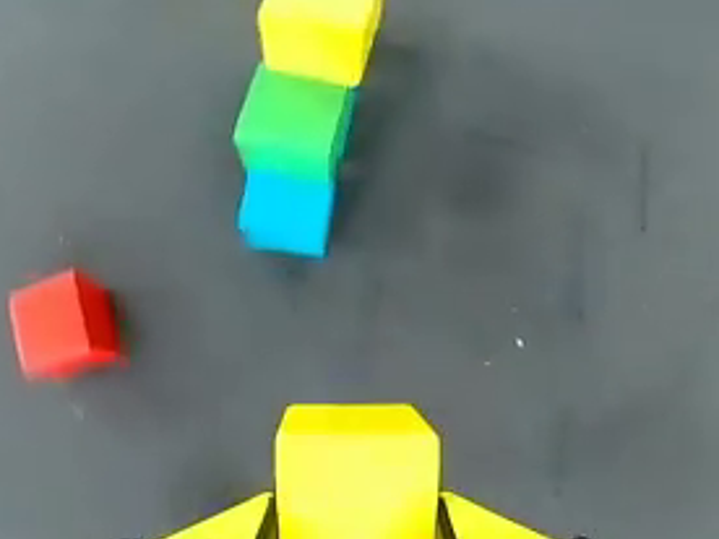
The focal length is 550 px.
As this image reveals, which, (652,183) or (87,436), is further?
(652,183)

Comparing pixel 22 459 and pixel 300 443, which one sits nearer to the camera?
pixel 300 443

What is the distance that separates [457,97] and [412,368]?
0.12m

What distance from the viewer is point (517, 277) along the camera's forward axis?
0.21 m

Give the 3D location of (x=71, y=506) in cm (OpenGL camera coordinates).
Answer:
(-11.8, -9.4, -18.6)

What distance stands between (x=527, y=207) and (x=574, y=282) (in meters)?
0.04

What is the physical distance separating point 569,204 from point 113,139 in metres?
0.20

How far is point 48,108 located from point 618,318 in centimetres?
27.5

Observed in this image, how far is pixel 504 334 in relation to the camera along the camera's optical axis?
0.680 feet

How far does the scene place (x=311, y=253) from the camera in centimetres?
21.0

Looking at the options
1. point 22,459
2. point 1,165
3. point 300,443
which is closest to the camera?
point 300,443

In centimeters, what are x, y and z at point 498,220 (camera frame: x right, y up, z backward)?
(5.6, 2.0, -21.8)

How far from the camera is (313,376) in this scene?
20.2 cm

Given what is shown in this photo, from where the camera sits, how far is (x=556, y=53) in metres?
0.24

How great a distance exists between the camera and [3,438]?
0.627ft

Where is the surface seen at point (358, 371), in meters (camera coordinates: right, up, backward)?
(-0.001, -0.038, -0.203)

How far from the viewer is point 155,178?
21.9 centimetres

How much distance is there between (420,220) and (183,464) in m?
0.13

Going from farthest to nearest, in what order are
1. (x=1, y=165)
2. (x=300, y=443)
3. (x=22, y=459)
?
(x=1, y=165)
(x=22, y=459)
(x=300, y=443)

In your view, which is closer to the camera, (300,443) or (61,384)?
(300,443)

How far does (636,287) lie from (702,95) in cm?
12.1

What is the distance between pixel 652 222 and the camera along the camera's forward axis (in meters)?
0.22

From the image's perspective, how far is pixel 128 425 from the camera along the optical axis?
0.20 metres
